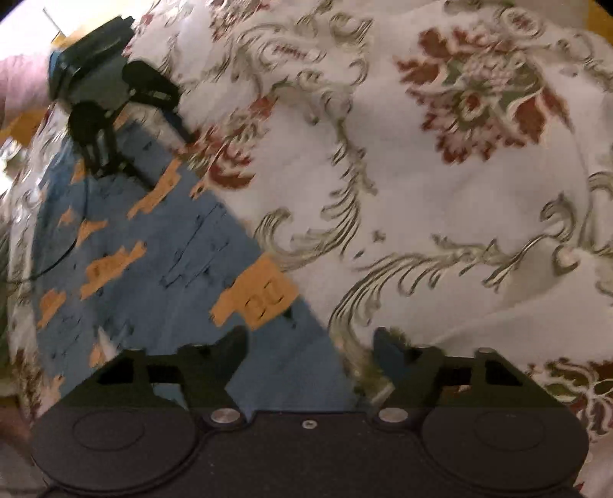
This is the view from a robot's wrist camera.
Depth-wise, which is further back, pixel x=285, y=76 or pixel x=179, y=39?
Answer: Pixel x=179, y=39
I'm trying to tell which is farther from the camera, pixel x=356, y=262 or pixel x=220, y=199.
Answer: Pixel x=220, y=199
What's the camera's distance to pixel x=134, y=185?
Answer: About 0.293 meters
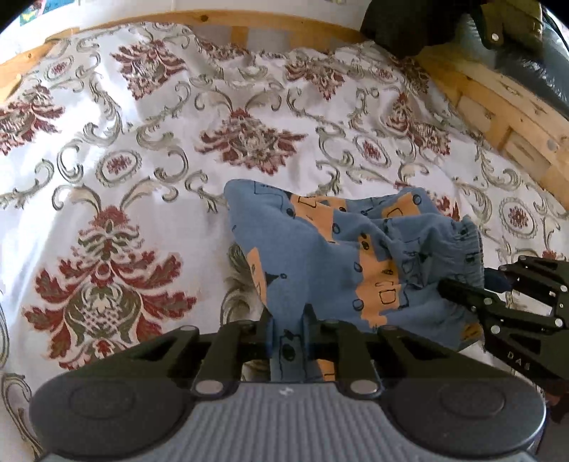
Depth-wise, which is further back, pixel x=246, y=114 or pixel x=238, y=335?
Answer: Pixel x=246, y=114
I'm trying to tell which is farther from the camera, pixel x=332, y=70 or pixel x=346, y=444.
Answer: Pixel x=332, y=70
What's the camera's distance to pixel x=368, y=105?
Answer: About 0.504 meters
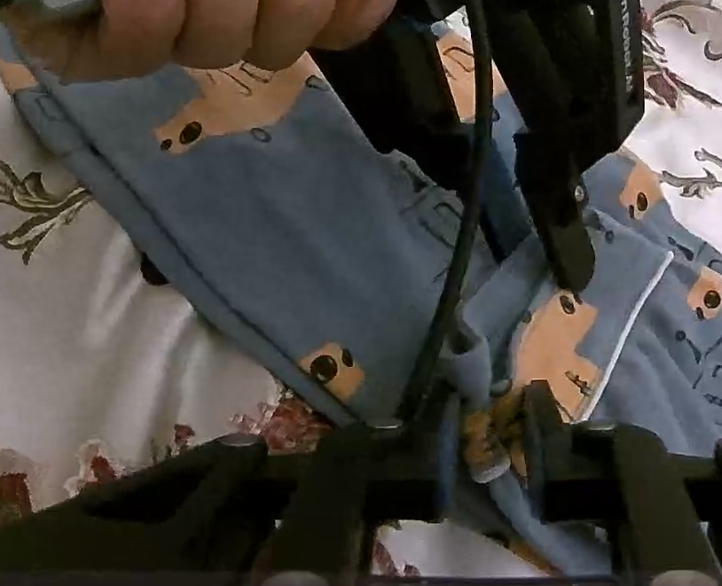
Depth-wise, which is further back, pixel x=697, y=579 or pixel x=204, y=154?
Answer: Pixel x=204, y=154
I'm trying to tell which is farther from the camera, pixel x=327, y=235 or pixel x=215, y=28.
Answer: Pixel x=327, y=235
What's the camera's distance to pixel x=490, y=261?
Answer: About 0.220 meters
